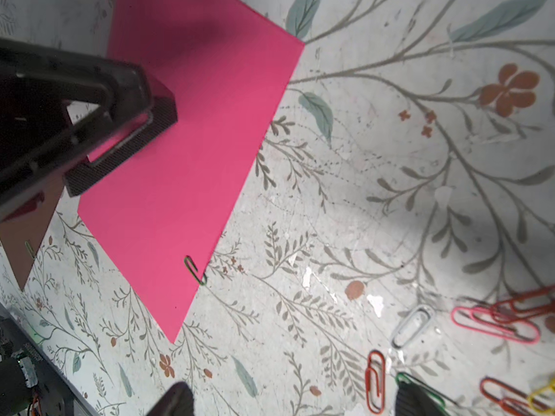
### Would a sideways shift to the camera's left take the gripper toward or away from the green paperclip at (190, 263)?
toward

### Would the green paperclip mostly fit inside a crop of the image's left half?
yes

